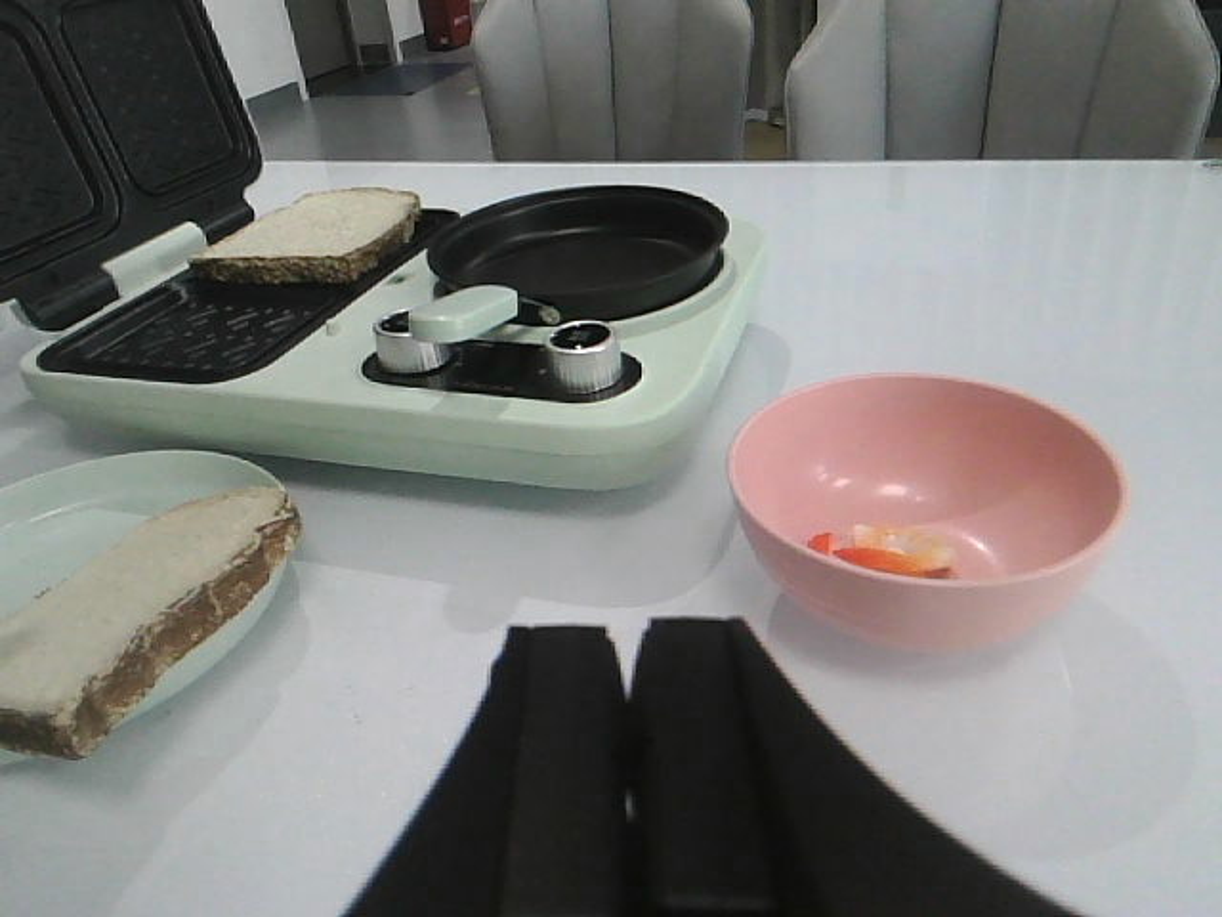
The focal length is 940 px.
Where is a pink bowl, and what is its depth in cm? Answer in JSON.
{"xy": [974, 463], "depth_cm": 37.8}
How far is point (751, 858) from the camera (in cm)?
7.8
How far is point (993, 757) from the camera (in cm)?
29.8
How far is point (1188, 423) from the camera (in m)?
0.448
